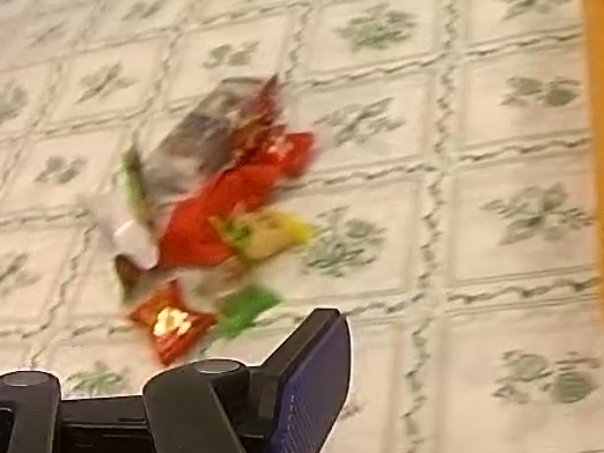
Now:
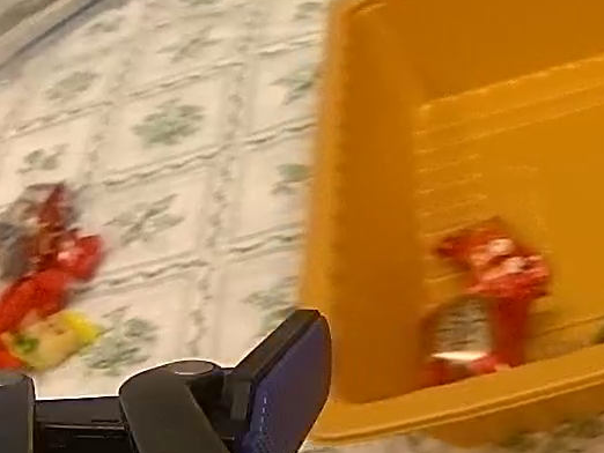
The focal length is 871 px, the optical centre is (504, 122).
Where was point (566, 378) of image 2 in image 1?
out of view
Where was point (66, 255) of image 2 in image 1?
[275, 150]
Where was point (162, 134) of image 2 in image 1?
[371, 38]
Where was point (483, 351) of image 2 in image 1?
out of view
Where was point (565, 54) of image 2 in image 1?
out of view
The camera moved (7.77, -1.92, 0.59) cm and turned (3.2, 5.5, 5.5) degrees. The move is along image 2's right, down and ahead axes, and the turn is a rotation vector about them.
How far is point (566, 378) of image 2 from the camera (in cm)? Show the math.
Same point in image 1: out of view, so can't triangulate
Depth by eye: about 23.8 cm
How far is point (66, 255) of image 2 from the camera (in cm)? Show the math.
Same point in image 1: (275, 150)
Lens distortion: too large to triangulate
Depth by eye: about 41.9 cm
